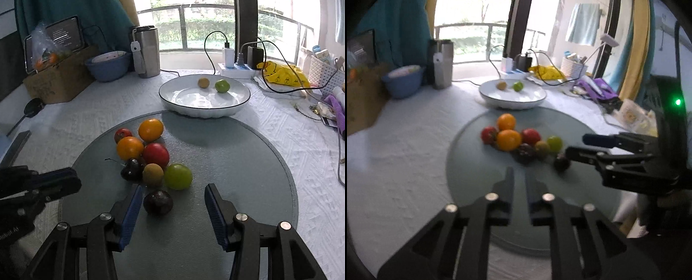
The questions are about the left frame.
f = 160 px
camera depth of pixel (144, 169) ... 7 in
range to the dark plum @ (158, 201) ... 5 in
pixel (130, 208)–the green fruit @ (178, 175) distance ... 3 in
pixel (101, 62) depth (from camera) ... 15 in
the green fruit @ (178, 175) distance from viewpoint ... 6 in
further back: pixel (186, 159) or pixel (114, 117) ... pixel (114, 117)
